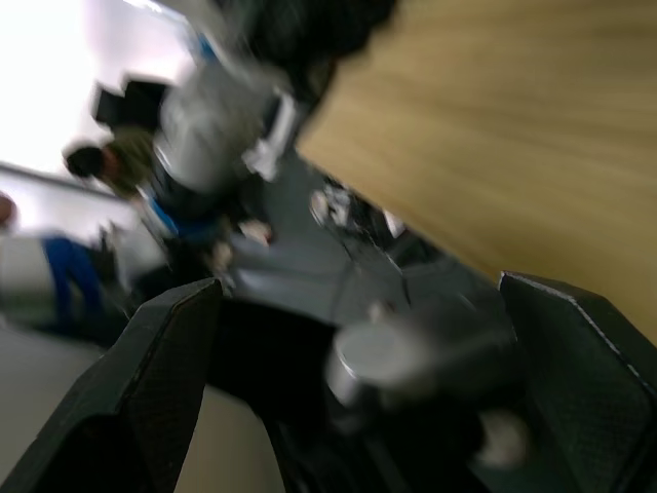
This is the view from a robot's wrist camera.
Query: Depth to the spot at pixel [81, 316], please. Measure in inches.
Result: Approx. 11.2in.
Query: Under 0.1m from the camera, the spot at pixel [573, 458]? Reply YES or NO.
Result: YES.
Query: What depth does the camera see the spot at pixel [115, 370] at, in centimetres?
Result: Approx. 6.2cm.
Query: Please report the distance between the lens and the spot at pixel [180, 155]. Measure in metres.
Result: Approx. 0.258m.
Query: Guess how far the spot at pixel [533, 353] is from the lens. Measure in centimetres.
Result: Approx. 8.5cm.
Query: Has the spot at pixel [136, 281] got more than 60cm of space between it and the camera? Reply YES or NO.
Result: NO.
